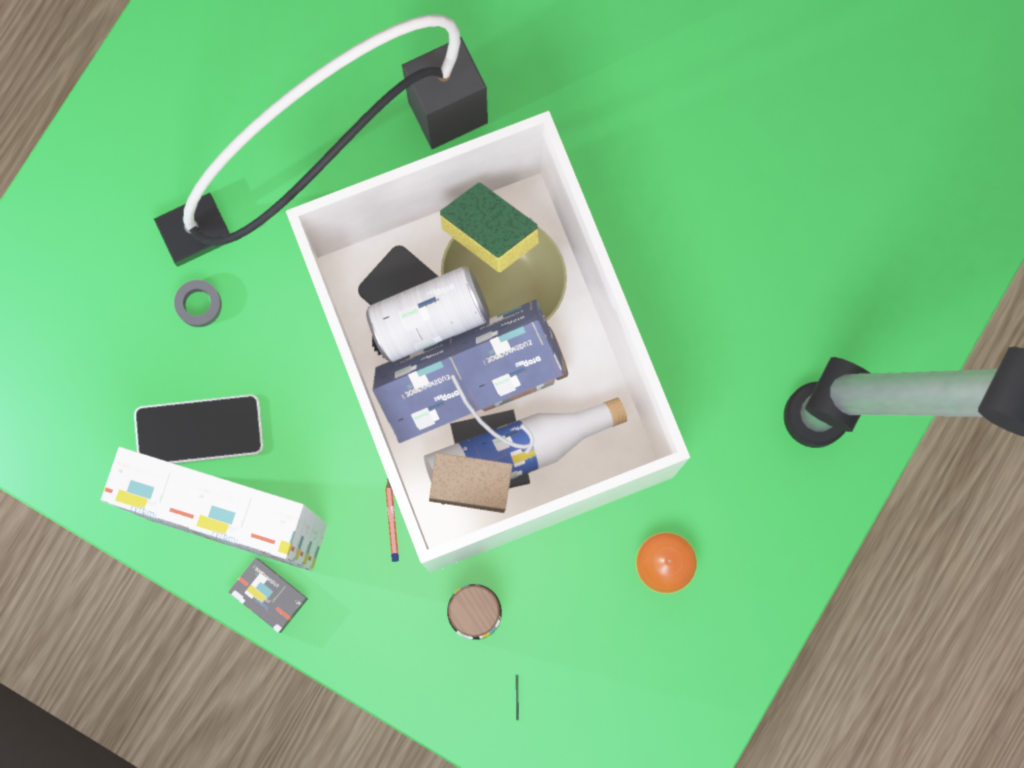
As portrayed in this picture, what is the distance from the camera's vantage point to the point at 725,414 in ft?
7.513

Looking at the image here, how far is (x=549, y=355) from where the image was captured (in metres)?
2.116

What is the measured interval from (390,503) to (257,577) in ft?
0.565

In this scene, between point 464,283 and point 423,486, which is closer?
point 464,283

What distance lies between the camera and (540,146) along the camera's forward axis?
2.208 m

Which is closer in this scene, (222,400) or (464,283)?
(464,283)

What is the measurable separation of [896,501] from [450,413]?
98.8 cm

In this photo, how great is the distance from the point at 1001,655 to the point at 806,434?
0.785m

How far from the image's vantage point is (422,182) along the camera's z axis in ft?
7.094

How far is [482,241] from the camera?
7.071ft

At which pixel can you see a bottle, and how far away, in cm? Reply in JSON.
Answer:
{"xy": [545, 433], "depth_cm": 220.9}

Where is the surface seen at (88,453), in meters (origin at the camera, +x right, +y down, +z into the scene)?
(-0.489, 0.080, 2.283)

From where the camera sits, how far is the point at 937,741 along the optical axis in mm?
2839

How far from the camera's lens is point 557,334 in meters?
2.300

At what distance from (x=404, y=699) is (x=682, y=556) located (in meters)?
0.355

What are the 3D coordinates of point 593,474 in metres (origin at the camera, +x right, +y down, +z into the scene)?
(0.094, 0.104, 2.277)

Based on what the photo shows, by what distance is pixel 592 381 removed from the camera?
7.521 feet

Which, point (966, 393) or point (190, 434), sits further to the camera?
point (190, 434)

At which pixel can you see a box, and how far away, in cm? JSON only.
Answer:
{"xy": [470, 482], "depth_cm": 214.0}
